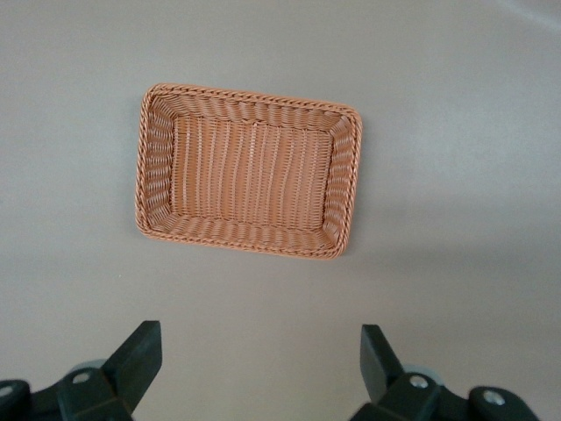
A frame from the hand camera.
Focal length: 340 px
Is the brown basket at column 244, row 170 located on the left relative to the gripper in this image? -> yes
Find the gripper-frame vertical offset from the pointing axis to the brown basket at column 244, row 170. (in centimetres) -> up: 10.0 cm
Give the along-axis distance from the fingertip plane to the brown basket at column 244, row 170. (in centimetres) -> 43.5 cm
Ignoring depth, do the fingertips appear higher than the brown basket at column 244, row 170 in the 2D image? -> no
